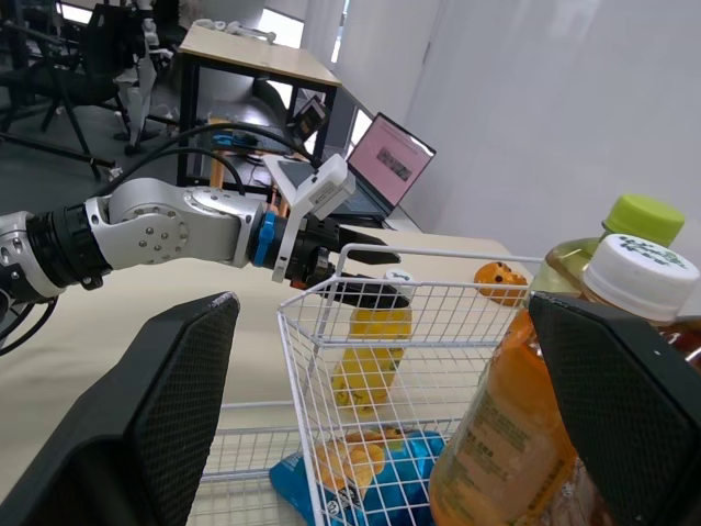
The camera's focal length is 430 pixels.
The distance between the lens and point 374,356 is 40.1 centimeters.
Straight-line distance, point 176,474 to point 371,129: 132.0 centimeters.
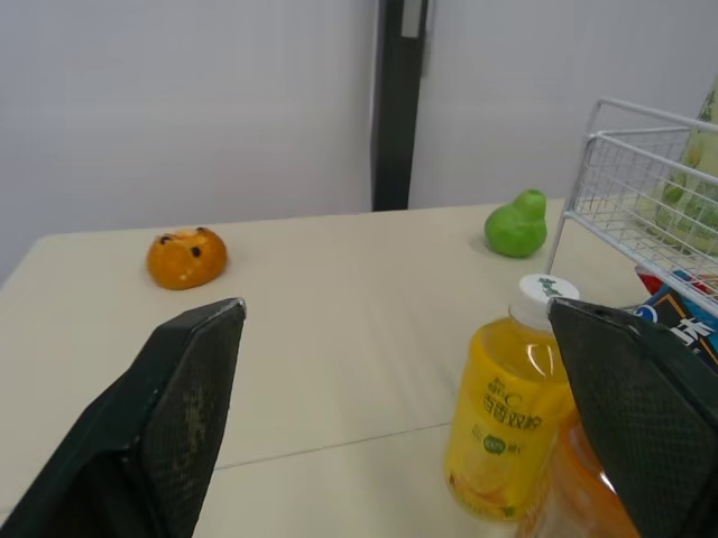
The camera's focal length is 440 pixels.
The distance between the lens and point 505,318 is 23.3 centimeters.
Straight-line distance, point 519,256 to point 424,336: 19.8 centimeters.
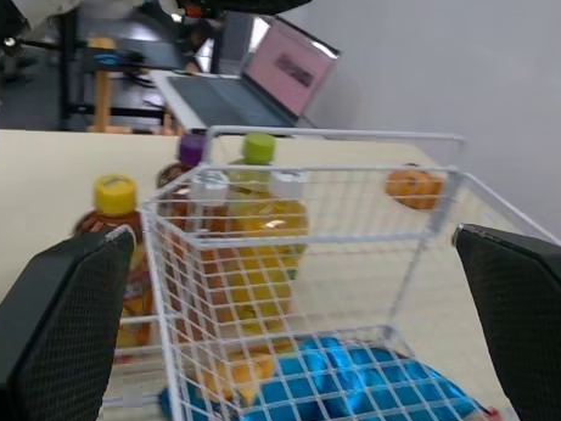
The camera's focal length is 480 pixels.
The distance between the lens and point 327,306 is 49.2 centimeters.
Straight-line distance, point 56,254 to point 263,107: 113.7 centimeters.
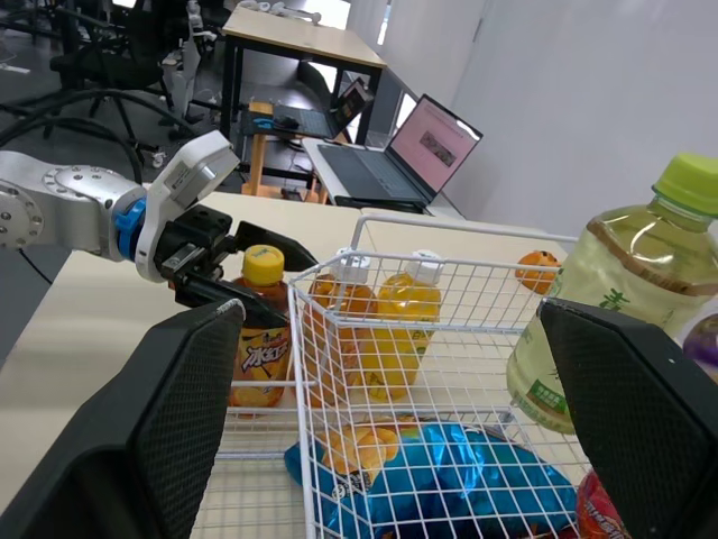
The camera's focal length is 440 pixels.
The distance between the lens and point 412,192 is 114.9 centimeters.
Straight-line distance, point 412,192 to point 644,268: 96.2 centimeters.
